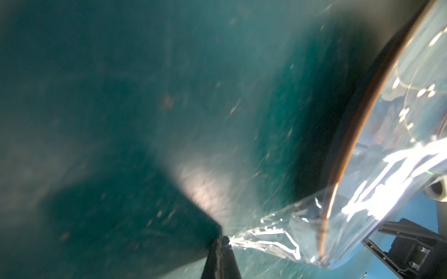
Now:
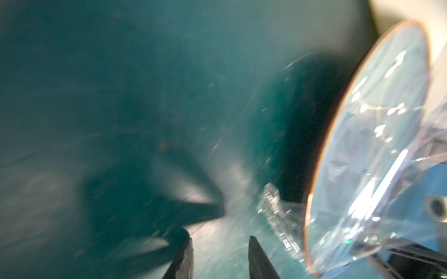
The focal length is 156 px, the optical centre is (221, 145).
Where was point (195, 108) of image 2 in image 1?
[210, 53]
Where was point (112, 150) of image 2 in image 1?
[98, 102]
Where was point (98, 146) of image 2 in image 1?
[77, 93]
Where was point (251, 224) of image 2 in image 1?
[265, 205]
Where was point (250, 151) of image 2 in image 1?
[272, 120]
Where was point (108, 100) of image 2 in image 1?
[87, 21]
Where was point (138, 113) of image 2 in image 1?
[133, 50]
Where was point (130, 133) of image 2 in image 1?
[123, 79]
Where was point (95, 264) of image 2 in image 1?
[86, 249]
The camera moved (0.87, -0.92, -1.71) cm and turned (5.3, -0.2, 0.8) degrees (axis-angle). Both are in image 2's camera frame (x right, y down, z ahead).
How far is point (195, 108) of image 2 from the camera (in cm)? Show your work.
Match in image 1: (210, 53)
Lens distortion: small, but non-square pixels can throw off triangulation
Depth ≈ 7.8 cm
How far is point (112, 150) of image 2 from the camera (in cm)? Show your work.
Match in image 1: (98, 102)
Lens distortion: small
With the camera's turn undone = (98, 102) rotated by (-5.3, 0.2, -0.8) degrees = (101, 119)
Disparity in y = 119 - 150 = -31 px
Pixels from centre = 119 - 145 = -26 px
Depth = (focal length · move down - pixels from centre · move ahead) / disparity = (156 · (-0.92) - (-26) · (-1.71)) / (-31) = (-143.52 - 44.46) / (-31) = -187.98 / (-31) = 6.1 cm
